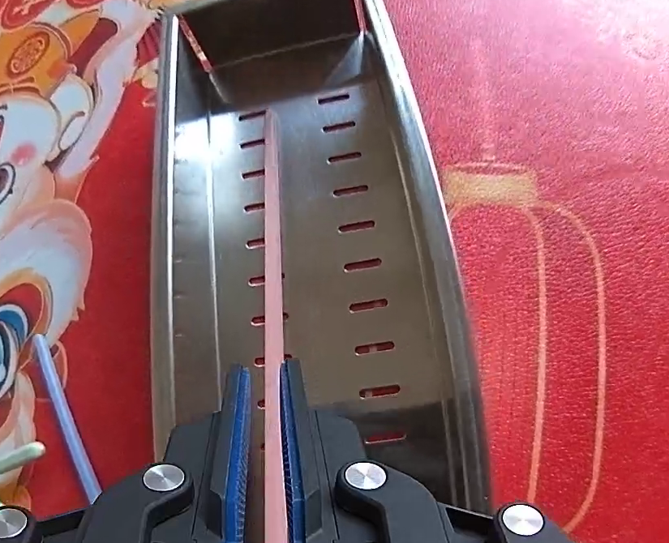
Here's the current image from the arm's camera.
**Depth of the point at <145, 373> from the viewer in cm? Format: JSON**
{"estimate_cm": 18.6}

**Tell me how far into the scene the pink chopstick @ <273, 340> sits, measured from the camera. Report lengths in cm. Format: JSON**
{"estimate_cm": 17.8}

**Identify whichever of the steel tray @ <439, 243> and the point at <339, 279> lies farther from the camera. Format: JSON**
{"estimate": "point at <339, 279>"}

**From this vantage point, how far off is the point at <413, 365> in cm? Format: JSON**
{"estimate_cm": 17.2}

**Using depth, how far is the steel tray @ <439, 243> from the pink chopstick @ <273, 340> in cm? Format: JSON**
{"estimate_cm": 7.0}

